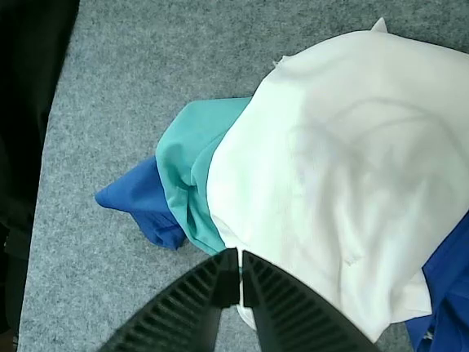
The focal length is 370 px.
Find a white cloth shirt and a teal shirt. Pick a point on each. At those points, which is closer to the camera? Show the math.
White cloth shirt: at (361, 150), depth ~ 23.4 cm
Teal shirt: at (185, 149), depth ~ 27.9 cm
Comparison: 23.4 < 27.9
Answer: white cloth shirt
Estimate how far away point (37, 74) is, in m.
0.410
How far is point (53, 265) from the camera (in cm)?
39.5
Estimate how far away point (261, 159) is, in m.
0.244
